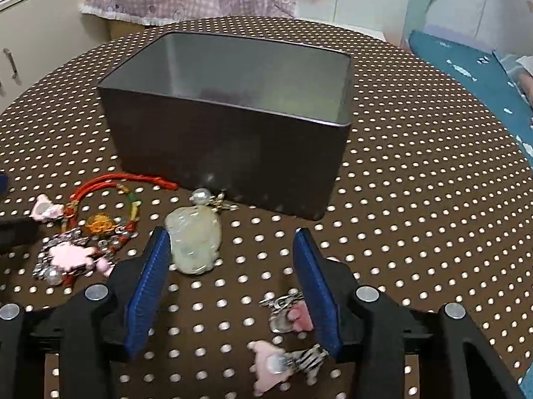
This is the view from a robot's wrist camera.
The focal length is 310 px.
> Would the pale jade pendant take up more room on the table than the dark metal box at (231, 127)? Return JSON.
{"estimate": "no"}
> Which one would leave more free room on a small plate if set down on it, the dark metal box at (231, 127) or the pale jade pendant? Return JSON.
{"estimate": "the pale jade pendant"}
